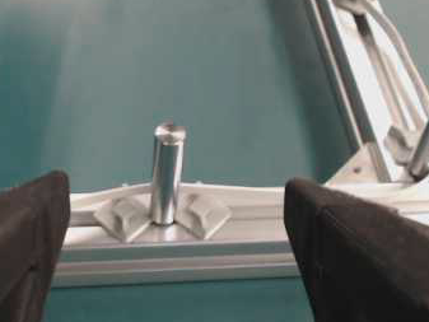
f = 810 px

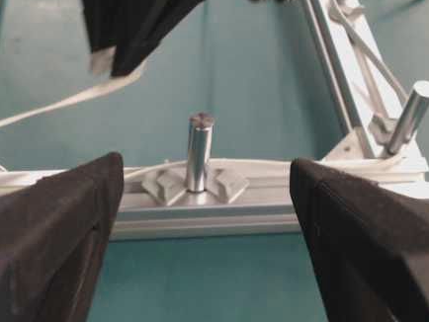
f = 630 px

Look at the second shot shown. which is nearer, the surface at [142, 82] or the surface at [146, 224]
the surface at [146, 224]

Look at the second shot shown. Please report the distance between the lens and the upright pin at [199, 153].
33.0 centimeters

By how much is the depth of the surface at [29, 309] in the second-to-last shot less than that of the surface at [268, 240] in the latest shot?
23.7 centimeters

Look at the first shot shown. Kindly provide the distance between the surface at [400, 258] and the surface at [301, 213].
4.4 centimeters

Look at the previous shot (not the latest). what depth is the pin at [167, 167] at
32.7 centimeters

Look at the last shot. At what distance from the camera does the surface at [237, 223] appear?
36.4 centimeters

